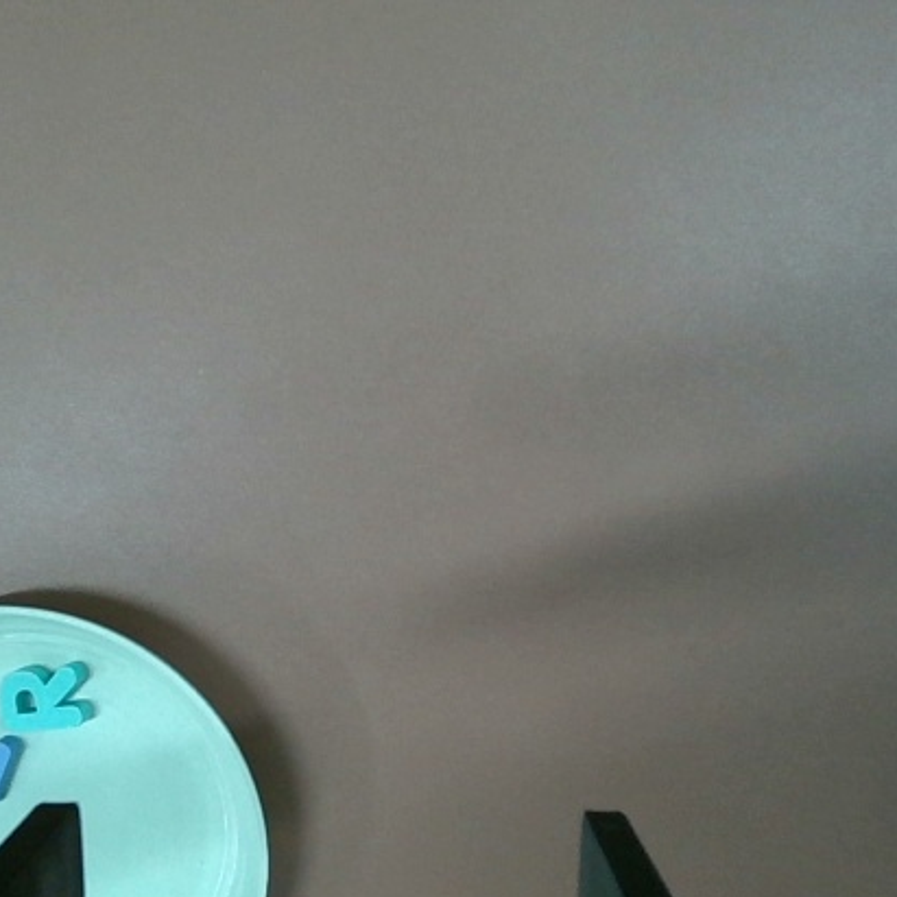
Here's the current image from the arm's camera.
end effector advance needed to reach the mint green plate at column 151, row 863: 7.3 inches
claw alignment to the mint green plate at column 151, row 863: Left: 3.5 inches, then down: 3.7 inches
